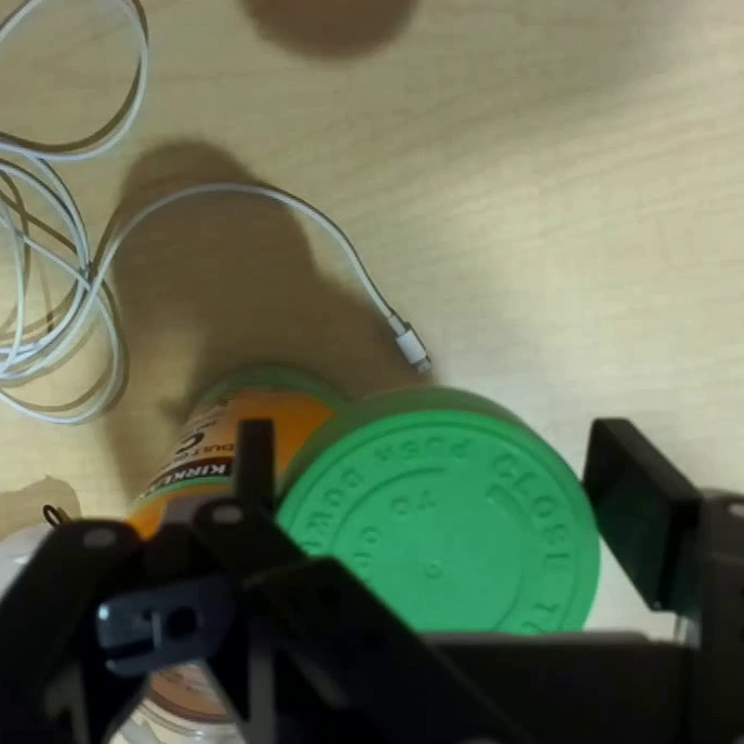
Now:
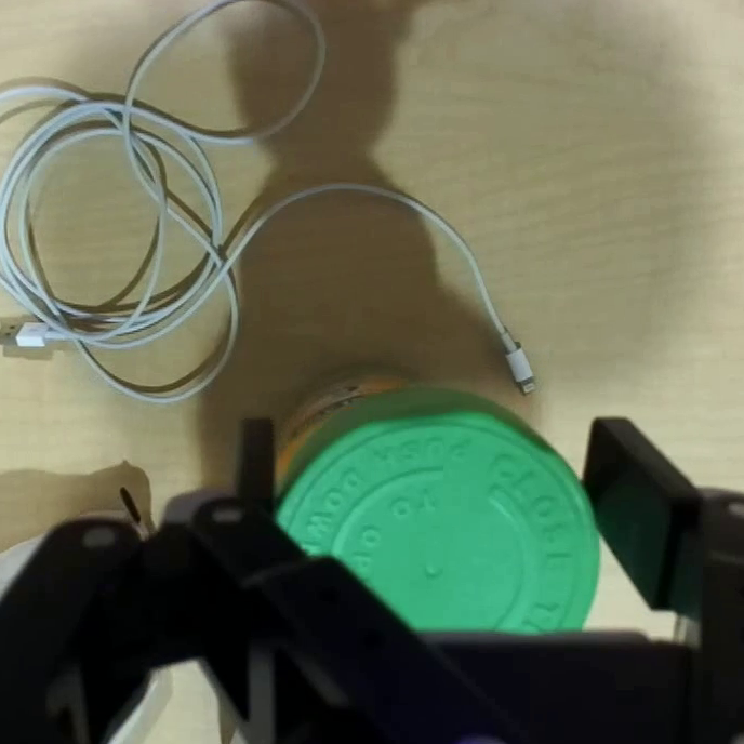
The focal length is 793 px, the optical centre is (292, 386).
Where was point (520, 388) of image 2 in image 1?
[415, 369]
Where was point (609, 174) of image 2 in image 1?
[484, 131]
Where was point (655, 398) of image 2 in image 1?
[559, 362]
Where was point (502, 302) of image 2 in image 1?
[385, 284]
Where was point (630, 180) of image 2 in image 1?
[508, 134]
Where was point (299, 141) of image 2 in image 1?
[145, 143]
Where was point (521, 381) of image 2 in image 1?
[415, 362]
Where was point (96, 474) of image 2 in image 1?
[25, 489]
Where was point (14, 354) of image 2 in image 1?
out of view
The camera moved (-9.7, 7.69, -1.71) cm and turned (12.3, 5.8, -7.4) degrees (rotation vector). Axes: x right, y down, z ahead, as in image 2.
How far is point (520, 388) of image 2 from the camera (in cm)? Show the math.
In image 1: (415, 369)
Lens distortion: small
With the camera's turn undone = (415, 369) rotated by (-12.3, -5.8, 7.4) degrees = (325, 551)
Parallax in x = 325 - 520 = -195 px
Pixels from centre = 325 - 292 = 33 px
Depth = (focal length * move right - pixels from centre * move ahead) / parallax = (793 * (-9.7) - 33 * (-1.71)) / (-195) = (-7692.1 - (-56.43)) / (-195) = -7635.67 / (-195) = 39.2 cm
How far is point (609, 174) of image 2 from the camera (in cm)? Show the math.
In image 1: (484, 131)
Lens distortion: small
With the camera's turn undone = (484, 131) rotated by (-12.3, -5.8, 7.4) degrees = (413, 332)
Parallax in x = 413 - 609 = -196 px
Pixels from centre = 413 - 292 = 121 px
Depth = (focal length * move right - pixels from centre * move ahead) / parallax = (793 * (-9.7) - 121 * (-1.71)) / (-196) = (-7692.1 - (-206.91)) / (-196) = -7485.19 / (-196) = 38.2 cm
